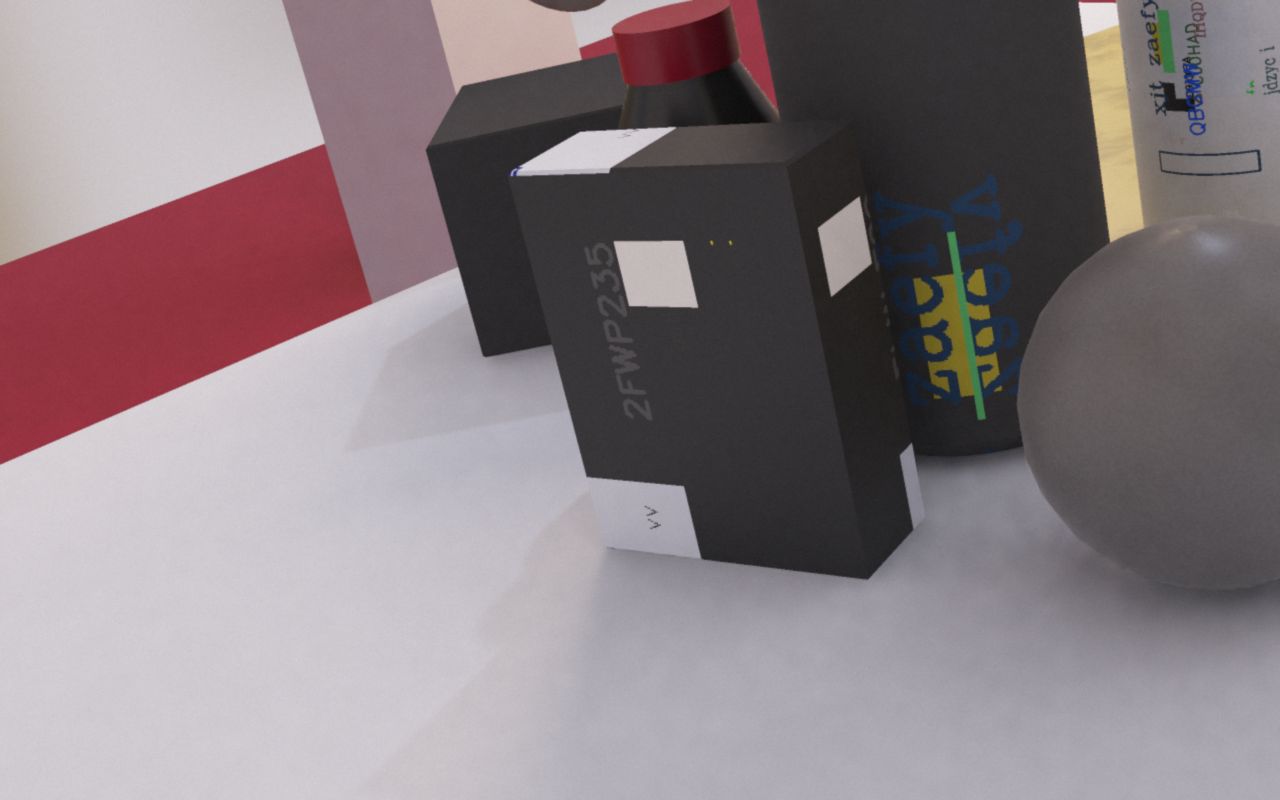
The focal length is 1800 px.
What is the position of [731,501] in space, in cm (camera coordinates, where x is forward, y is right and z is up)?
(39.7, 2.0, -2.2)

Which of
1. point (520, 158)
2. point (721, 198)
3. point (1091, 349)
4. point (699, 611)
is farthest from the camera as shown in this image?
point (520, 158)

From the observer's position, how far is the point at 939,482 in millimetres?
420

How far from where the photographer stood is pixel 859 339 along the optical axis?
37.6 centimetres

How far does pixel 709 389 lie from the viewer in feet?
1.27

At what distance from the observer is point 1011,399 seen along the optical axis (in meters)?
0.41

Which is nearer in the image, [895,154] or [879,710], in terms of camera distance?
[879,710]

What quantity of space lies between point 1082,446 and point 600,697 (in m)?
0.11

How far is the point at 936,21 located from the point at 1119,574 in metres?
0.12

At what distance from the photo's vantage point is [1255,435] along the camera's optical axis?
31.1 centimetres

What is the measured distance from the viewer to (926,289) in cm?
40.6

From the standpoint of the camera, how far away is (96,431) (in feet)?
1.92

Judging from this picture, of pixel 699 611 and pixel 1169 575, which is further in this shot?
pixel 699 611

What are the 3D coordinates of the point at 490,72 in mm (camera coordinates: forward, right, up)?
(1680, -139, 305)

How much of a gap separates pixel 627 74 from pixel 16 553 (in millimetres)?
221

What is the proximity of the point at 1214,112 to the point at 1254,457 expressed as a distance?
0.546ft

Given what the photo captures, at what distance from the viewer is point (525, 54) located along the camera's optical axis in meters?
1.70

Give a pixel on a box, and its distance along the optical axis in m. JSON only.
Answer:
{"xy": [725, 342], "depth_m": 0.378}
